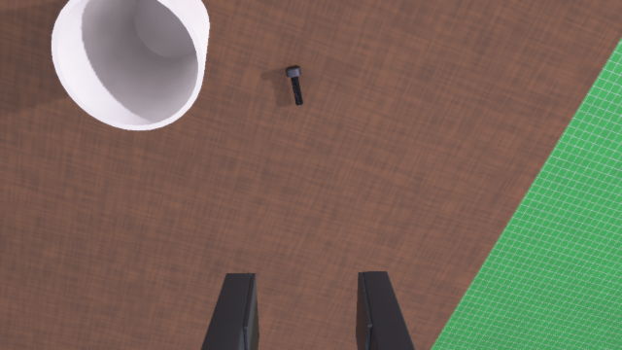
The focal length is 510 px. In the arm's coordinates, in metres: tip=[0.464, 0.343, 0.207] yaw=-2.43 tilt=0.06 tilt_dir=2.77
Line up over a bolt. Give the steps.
Bolt: pixel (294, 75)
Going straight down, the gripper lands at: (294, 46)
Offset right in the picture ≈ 0.000 m
Offset up in the picture ≈ -0.018 m
Picture right, in the arm's axes = (cos(yaw), sin(yaw)) = (cos(-2.43), sin(-2.43)) = (-0.757, -0.653)
Picture up, in the arm's axes = (-sin(yaw), cos(yaw)) = (0.653, -0.757)
Move = offset right × picture right + offset up × picture up = 0.000 × (-0.757, -0.653) + (-0.018) × (0.653, -0.757) = (-0.012, 0.014) m
Target = tip + move = (0.464, 0.343) + (-0.012, 0.014) = (0.452, 0.357) m
Length of the move = √((-0.012)² + 0.014²) = 0.018 m
Lined up to begin with (within 0.02 m)? 0.018 < 0.02, so yes
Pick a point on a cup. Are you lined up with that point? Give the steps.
Cup: pixel (131, 58)
Going straight down, the gripper lands at: (294, 46)
Offset right in the picture ≈ -0.111 m
Offset up in the picture ≈ 0.000 m
Picture right, in the arm's axes = (cos(yaw), sin(yaw)) = (cos(-2.43), sin(-2.43)) = (-0.757, -0.653)
Picture up, in the arm's axes = (-sin(yaw), cos(yaw)) = (0.653, -0.757)
Move = offset right × picture right + offset up × picture up = -0.111 × (-0.757, -0.653) + 0.000 × (0.653, -0.757) = (0.084, 0.072) m
Target = tip + move = (0.464, 0.343) + (0.084, 0.072) = (0.548, 0.415) m
Length of the move = √(0.084² + 0.072²) = 0.111 m
Lined up (within 0.02 m)? 0.111 ≥ 0.02, so no
